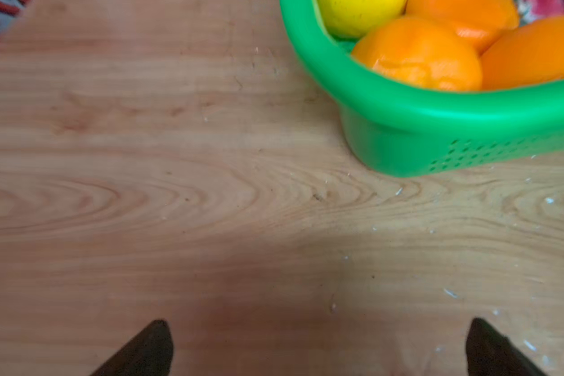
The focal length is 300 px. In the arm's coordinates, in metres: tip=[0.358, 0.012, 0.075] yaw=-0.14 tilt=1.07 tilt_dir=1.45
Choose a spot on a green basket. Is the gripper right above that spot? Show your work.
Green basket: at (415, 131)
Spot straight below the gripper: (316, 354)
Error right in the image ≈ 0.035 m
Error up in the image ≈ 0.054 m
Image right, in the arm's axes = (cos(yaw), sin(yaw)) = (cos(-0.14), sin(-0.14)) = (0.990, -0.140)
Image up, in the arm's axes = (-sin(yaw), cos(yaw)) = (0.140, 0.990)
Move = error right × image right + error up × image up = 0.035 × (0.990, -0.140) + 0.054 × (0.140, 0.990) = (0.042, 0.049) m
Target = tip + move = (0.358, 0.012) + (0.042, 0.049) = (0.400, 0.061) m
Length of the move = √(0.042² + 0.049²) = 0.065 m
Lined up (within 0.02 m)? 0.065 ≥ 0.02, so no
